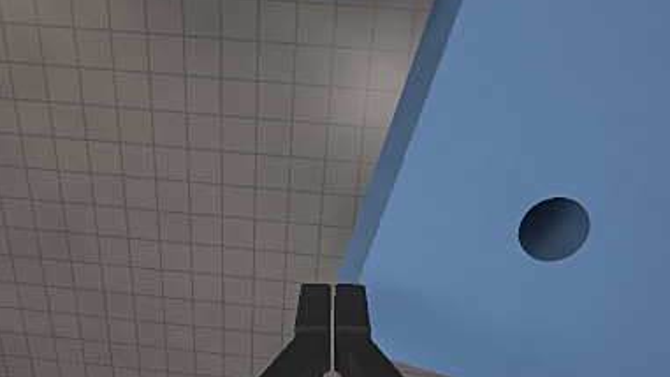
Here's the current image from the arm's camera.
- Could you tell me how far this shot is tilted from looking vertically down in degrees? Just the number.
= 15
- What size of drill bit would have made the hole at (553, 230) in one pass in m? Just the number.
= 0.02
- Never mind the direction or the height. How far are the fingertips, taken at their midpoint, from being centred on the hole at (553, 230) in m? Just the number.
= 0.07
